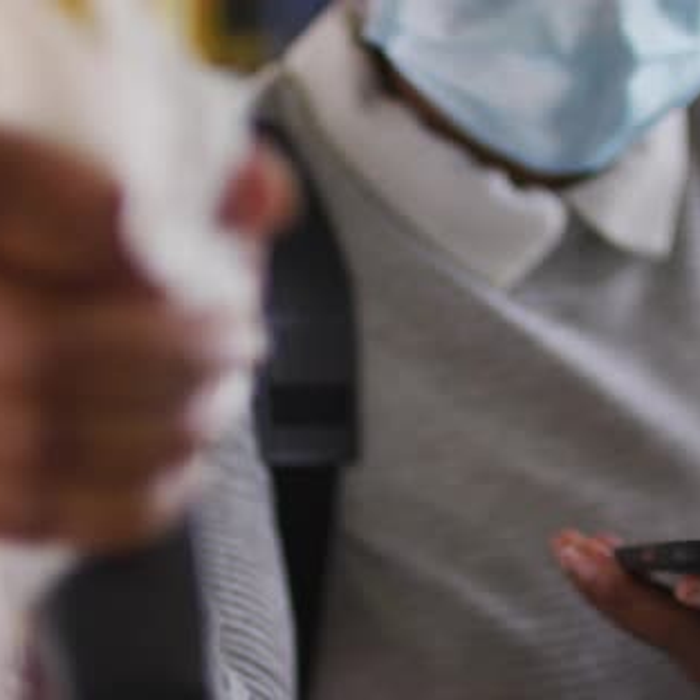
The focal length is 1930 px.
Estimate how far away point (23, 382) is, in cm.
61.0
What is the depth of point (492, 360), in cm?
106.9
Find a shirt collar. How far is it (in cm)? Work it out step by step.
Location: (472, 185)
Edge pixels: (288, 77), (669, 243)
Size in pixels = sqrt((669 - 288)^2 + (243 - 77)^2) = 416 px
Actual size ≈ 23.1 cm
Distance = focal length * actual size / size in pixels = 1930 * 23.1 / 416 = 107.2 cm
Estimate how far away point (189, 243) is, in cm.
62.1
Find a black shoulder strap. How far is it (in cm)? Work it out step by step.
Location: (308, 393)
Edge pixels: (286, 133), (308, 685)
Size in pixels = sqrt((308 - 286)^2 + (685 - 133)^2) = 552 px
Actual size ≈ 28.7 cm
Distance = focal length * actual size / size in pixels = 1930 * 28.7 / 552 = 100.3 cm
